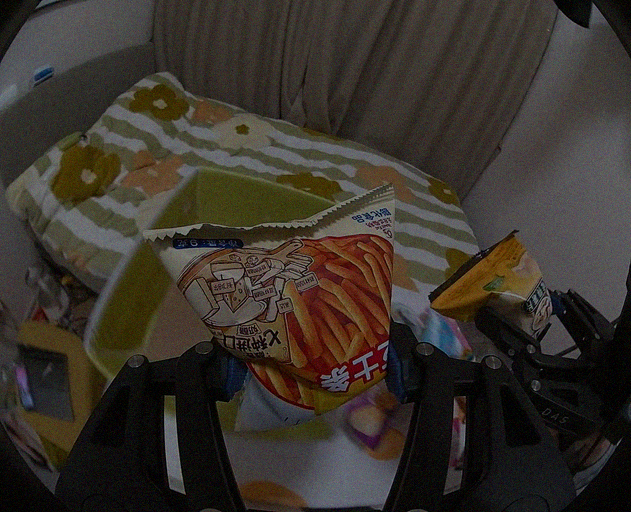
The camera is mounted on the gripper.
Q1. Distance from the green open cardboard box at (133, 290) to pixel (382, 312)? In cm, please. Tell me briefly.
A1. Around 28.9 centimeters.

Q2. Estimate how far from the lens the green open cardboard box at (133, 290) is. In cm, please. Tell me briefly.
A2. Close to 23.1 centimeters.

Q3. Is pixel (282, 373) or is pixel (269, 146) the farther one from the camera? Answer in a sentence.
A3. Pixel (269, 146) lies farther out.

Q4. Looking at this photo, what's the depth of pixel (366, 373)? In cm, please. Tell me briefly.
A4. About 8.0 centimeters from the camera.

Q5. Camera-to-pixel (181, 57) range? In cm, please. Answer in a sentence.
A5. Its depth is about 89.7 centimeters.

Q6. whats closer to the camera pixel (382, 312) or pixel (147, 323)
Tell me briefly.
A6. Pixel (382, 312), by the look of it.

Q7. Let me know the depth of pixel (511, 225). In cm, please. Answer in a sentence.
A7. It's roughly 90.4 centimeters from the lens.

